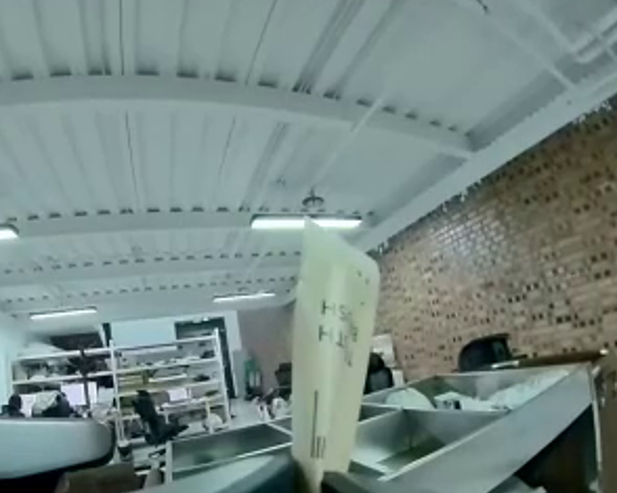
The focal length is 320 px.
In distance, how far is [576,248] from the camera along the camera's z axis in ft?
6.00

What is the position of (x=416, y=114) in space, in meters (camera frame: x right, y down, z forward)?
(0.841, -1.061, 2.402)

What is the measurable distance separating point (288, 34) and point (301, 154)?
113.4 centimetres

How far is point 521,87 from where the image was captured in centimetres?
212.3

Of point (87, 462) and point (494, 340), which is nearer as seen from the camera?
point (87, 462)

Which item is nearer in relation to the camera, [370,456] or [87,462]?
[87,462]

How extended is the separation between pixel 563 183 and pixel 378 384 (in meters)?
2.11

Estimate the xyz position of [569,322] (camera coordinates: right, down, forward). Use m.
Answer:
(1.869, 0.465, 1.824)

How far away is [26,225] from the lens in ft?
8.21

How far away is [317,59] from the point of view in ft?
6.02

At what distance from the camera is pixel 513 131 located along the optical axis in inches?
87.22

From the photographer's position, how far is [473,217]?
2635 millimetres

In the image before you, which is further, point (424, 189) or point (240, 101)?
point (424, 189)

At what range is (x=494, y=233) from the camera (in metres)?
2.44

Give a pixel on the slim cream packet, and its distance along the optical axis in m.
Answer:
(332, 340), 0.106 m

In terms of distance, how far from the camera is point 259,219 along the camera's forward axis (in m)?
2.77

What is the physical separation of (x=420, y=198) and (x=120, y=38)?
279.5 cm

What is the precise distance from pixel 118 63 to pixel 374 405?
6.715 feet
